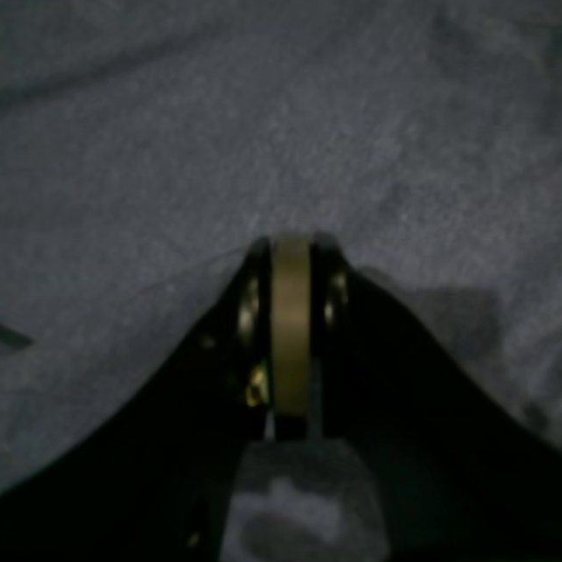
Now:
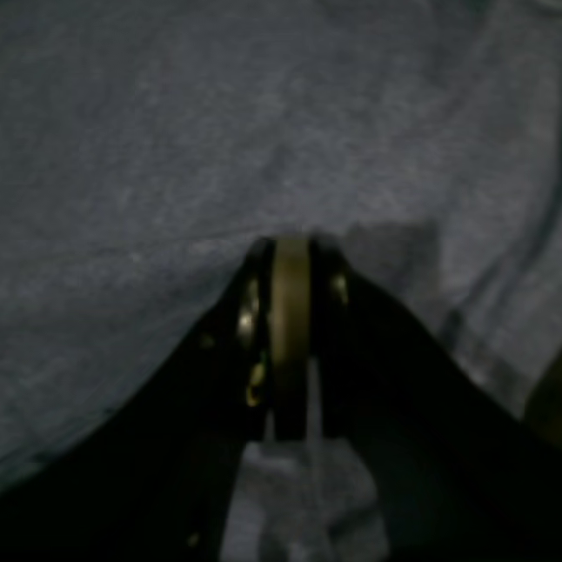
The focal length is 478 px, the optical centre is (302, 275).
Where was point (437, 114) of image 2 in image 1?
[549, 159]
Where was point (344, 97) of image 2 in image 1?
[458, 141]
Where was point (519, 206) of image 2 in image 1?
out of view
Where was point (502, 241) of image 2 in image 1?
out of view
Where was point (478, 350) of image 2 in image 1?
out of view
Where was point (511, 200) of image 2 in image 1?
out of view
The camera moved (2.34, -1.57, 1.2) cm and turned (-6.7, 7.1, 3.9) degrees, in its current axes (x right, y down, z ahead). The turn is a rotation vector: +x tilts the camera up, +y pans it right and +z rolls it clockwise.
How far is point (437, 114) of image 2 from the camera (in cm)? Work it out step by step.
In image 1: (549, 159)
Lens distortion: small
Without the rotation = (549, 159) rotated by (6.7, -7.1, -3.9) degrees = (476, 91)
Parallax in x = 476 − 437 = 39 px
Pixels from centre = 476 − 302 = 174 px
Depth = (focal length × move right − pixels from centre × move ahead) ÷ parallax = (478 × 2.34 − 174 × 1.2) ÷ 39 = (1118.52 − 208.8) ÷ 39 = 909.72 ÷ 39 = 23.3 cm
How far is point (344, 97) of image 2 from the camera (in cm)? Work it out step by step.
In image 1: (458, 141)
Lens distortion: small
Without the rotation = (458, 141) rotated by (6.7, -7.1, -3.9) degrees = (388, 75)
Parallax in x = 388 − 344 = 44 px
Pixels from centre = 388 − 302 = 86 px
Depth = (focal length × move right − pixels from centre × move ahead) ÷ parallax = (478 × 2.34 − 86 × 1.2) ÷ 44 = (1118.52 − 103.2) ÷ 44 = 1015.32 ÷ 44 = 23.1 cm
